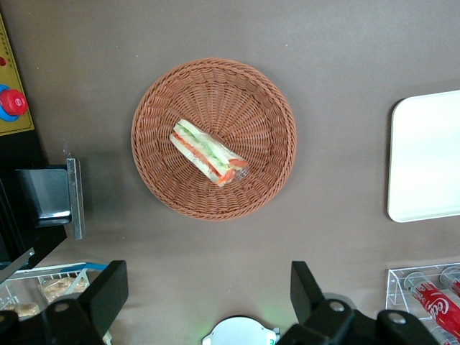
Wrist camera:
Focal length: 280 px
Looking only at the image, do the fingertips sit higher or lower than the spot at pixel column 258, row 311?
higher
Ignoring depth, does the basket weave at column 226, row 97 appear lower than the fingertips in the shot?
no
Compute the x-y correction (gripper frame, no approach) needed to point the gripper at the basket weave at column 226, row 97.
right: 0.1 in / up: 5.4 in
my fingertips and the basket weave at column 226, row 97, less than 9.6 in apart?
no
